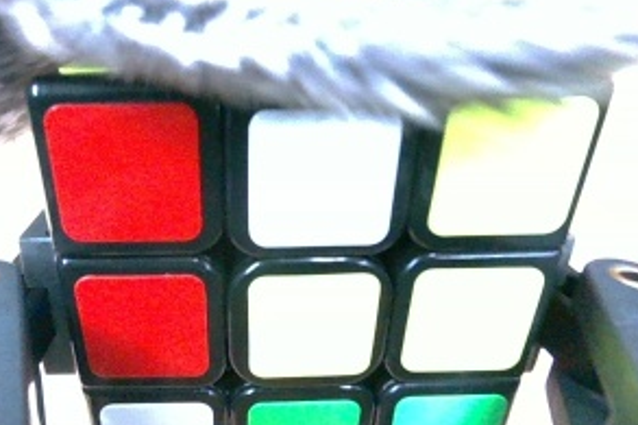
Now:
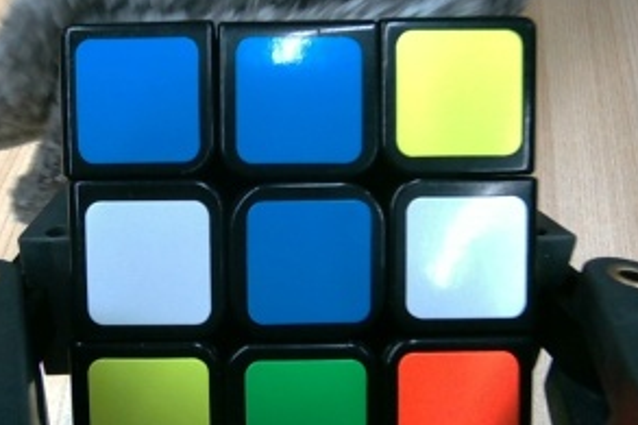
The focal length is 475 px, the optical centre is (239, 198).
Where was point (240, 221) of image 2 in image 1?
moved
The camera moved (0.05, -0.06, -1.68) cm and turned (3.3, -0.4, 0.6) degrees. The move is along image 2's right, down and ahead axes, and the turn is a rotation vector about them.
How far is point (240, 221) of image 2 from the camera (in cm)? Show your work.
Same point in image 1: it moved, so can't triangulate
Depth by eye ≈ 6.9 cm
